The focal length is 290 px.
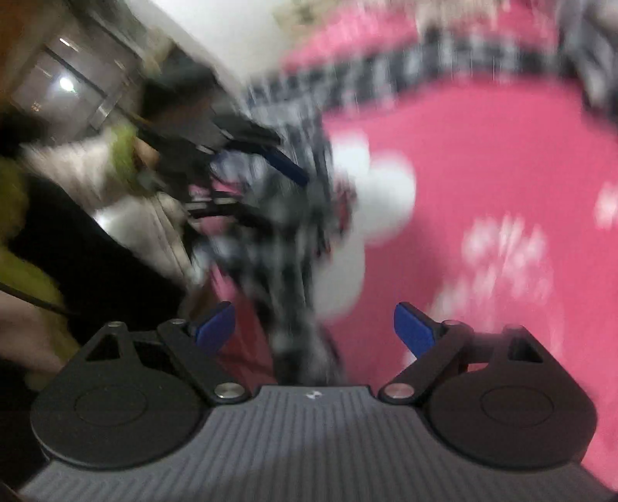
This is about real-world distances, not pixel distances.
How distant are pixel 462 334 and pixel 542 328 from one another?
0.12 m

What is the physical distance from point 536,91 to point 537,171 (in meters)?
0.12

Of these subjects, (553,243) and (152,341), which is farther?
(553,243)

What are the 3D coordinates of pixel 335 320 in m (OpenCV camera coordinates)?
(0.019, 0.065, 0.261)

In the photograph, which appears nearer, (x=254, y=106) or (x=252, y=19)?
(x=254, y=106)

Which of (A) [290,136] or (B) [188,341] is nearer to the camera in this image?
(B) [188,341]

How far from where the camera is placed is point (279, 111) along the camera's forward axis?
1.744 feet

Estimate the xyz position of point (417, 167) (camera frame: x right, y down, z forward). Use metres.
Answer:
(0.107, -0.085, 0.282)

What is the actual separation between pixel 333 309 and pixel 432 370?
0.20 metres

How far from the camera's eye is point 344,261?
0.935 ft

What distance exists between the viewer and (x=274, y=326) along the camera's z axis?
0.30 metres

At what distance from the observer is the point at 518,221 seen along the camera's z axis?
0.632 feet

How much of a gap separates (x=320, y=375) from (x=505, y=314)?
6.43 inches

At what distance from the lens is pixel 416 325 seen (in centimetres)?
11.2

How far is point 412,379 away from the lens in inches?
2.46

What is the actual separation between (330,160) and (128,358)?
0.35m

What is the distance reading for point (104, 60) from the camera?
6.636 feet

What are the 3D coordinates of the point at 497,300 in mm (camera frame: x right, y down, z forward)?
(131, 37, 177)

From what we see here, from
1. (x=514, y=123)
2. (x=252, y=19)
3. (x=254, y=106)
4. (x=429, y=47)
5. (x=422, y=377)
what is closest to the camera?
(x=422, y=377)

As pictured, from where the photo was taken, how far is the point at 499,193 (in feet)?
0.70

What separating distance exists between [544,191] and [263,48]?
1.79 metres

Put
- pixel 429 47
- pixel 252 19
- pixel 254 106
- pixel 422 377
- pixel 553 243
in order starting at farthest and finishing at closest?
1. pixel 252 19
2. pixel 254 106
3. pixel 429 47
4. pixel 553 243
5. pixel 422 377

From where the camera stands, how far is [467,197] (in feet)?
0.77
